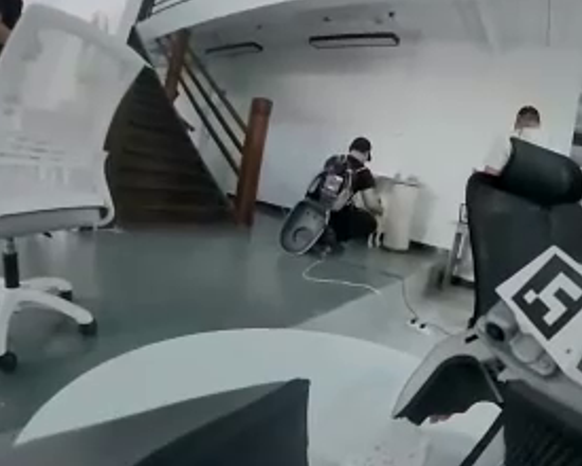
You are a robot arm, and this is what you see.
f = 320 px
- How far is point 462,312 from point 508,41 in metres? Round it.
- 3.0 metres
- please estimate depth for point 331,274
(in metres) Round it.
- 2.2 metres
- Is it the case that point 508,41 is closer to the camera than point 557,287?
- No
